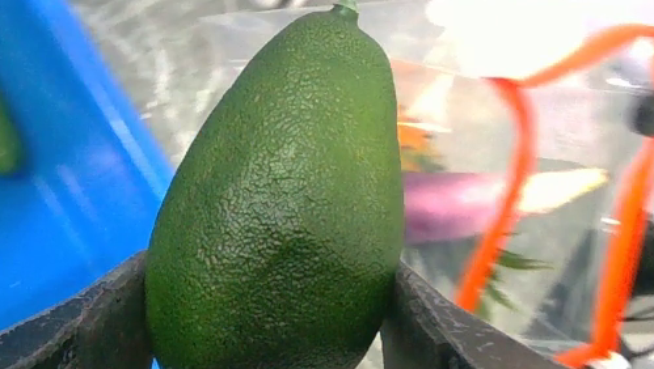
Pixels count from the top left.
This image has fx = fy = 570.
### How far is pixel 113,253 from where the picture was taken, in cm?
34.8 cm

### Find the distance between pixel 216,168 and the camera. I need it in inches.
4.5 in

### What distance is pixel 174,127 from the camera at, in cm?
41.7 cm

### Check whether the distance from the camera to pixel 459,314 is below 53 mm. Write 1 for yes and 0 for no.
0

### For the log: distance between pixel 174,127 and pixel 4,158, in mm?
124 mm

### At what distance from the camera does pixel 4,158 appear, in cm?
32.5 cm

